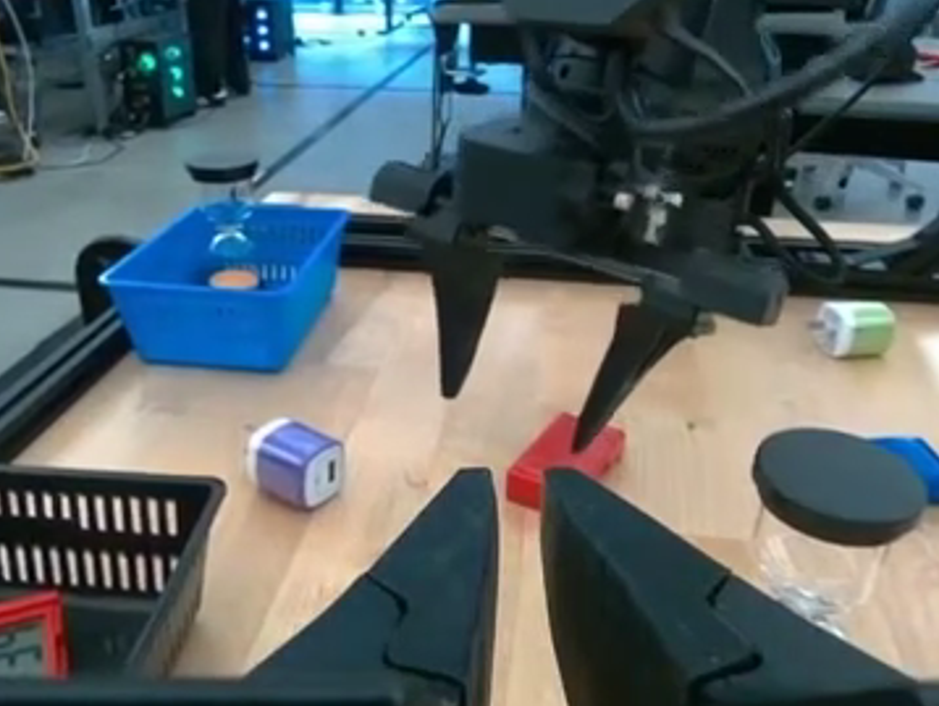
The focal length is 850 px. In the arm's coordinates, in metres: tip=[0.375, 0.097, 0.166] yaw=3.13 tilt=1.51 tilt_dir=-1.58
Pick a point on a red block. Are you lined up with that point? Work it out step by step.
Red block: at (557, 442)
Going straight down, the gripper lands: below the image
Error right in the image ≈ 0.045 m
Error up in the image ≈ 0.263 m
Image right, in the arm's axes = (cos(yaw), sin(yaw)) = (cos(3.13), sin(3.13)) = (-1.000, 0.012)
Image up, in the arm's axes = (-sin(yaw), cos(yaw)) = (-0.012, -1.000)
Move = error right × image right + error up × image up = 0.045 × (-1.000, 0.012) + 0.263 × (-0.012, -1.000) = (-0.048, -0.262) m
Goal = tip + move = (0.375, 0.097) + (-0.048, -0.262) = (0.327, -0.165) m
Distance to move = √((-0.048)² + (-0.262)²) = 0.266 m
Lined up (within 0.02 m)? 0.266 ≥ 0.02, so no
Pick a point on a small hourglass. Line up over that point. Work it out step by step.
Small hourglass: at (840, 492)
Going straight down, the gripper lands: below the image
Error right in the image ≈ 0.101 m
Error up in the image ≈ 0.106 m
Image right, in the arm's axes = (cos(yaw), sin(yaw)) = (cos(3.13), sin(3.13)) = (-1.000, 0.012)
Image up, in the arm's axes = (-sin(yaw), cos(yaw)) = (-0.012, -1.000)
Move = error right × image right + error up × image up = 0.101 × (-1.000, 0.012) + 0.106 × (-0.012, -1.000) = (-0.102, -0.105) m
Goal = tip + move = (0.375, 0.097) + (-0.102, -0.105) = (0.273, -0.008) m
Distance to move = √((-0.102)² + (-0.105)²) = 0.146 m
Lined up already (within 0.02 m)? 0.146 ≥ 0.02, so no
